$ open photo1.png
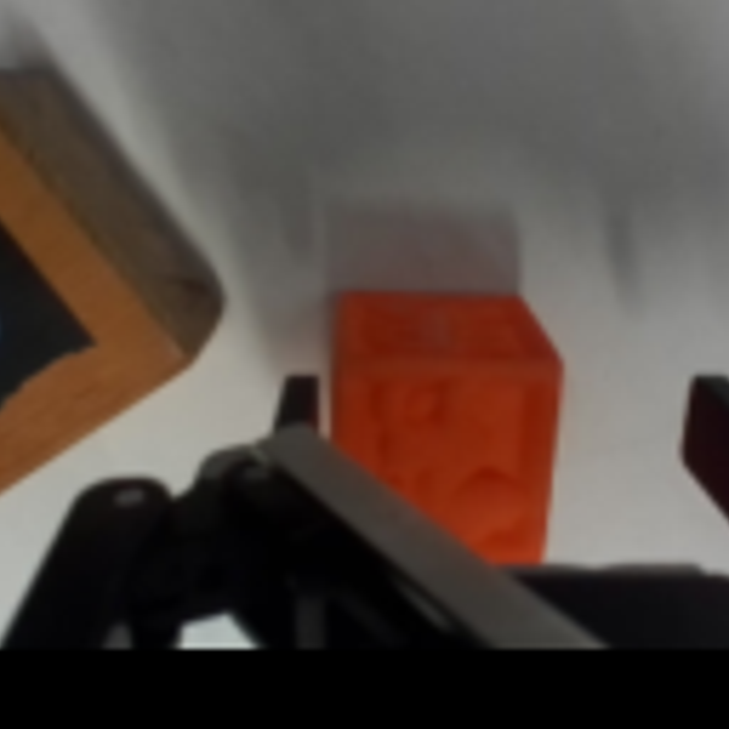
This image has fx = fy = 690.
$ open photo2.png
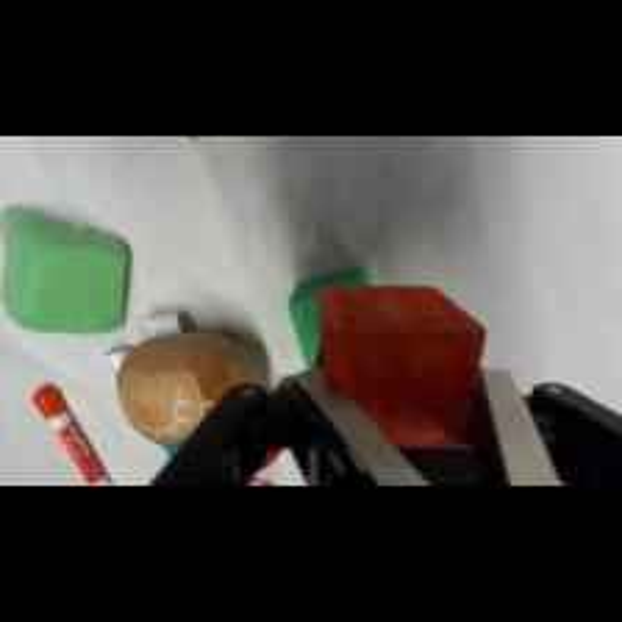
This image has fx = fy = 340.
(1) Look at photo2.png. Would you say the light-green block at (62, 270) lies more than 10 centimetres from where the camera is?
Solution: Yep
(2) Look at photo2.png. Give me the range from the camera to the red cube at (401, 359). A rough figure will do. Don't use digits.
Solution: Eleven centimetres
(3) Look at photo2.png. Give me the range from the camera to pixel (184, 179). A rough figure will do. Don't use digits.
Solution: Twenty-five centimetres
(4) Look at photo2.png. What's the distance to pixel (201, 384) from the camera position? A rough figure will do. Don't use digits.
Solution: Twenty-two centimetres
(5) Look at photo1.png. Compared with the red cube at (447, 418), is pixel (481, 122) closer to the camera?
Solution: Nope
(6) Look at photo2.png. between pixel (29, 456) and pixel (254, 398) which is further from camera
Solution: Pixel (29, 456)
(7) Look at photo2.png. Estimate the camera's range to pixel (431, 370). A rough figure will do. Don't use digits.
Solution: Eleven centimetres
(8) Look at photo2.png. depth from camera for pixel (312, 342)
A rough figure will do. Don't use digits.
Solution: Twenty-three centimetres
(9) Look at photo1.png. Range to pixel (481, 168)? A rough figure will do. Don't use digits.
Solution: Nineteen centimetres
